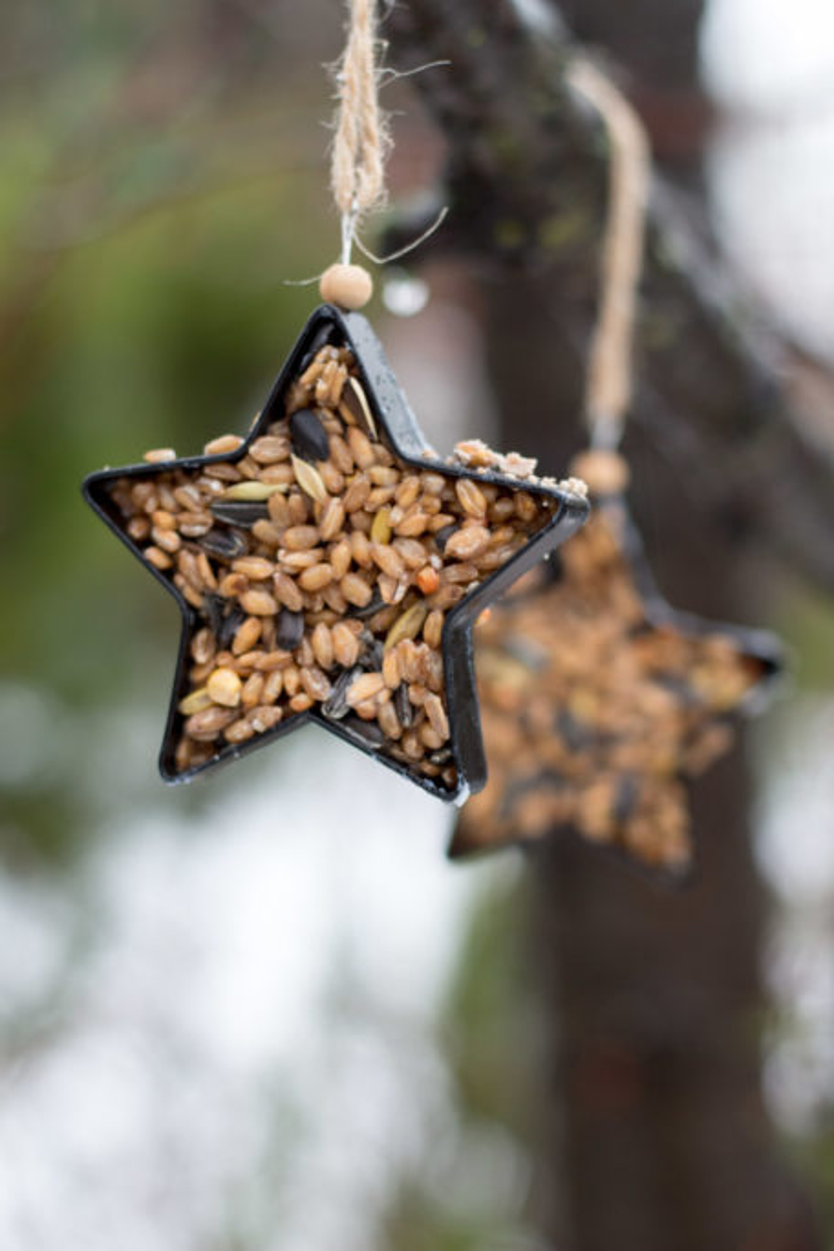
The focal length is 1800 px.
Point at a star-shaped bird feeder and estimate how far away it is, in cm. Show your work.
Location: (333, 566)
Edges: (326, 727), (348, 313)
Size in pixels = sqrt((348 - 326)^2 + (727 - 313)^2) = 415 px
Actual size: about 5.9 cm
Depth = focal length * actual size / size in pixels = 1800 * 5.9 / 415 = 25.6 cm
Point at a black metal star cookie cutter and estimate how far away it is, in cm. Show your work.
Location: (456, 617)
Edges: (310, 317), (430, 792)
Size in pixels = sqrt((430 - 310)^2 + (792 - 317)^2) = 490 px
Actual size: about 6.8 cm
Depth = focal length * actual size / size in pixels = 1800 * 6.8 / 490 = 25.0 cm
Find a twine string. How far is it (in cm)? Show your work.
Location: (615, 258)
Edges: (611, 449), (615, 86)
Size in pixels = sqrt((615 - 611)^2 + (449 - 86)^2) = 363 px
Actual size: about 6.6 cm
Depth = focal length * actual size / size in pixels = 1800 * 6.6 / 363 = 32.7 cm
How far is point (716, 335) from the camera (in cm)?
36.2
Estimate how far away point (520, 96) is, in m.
0.289
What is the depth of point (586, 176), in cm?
31.8
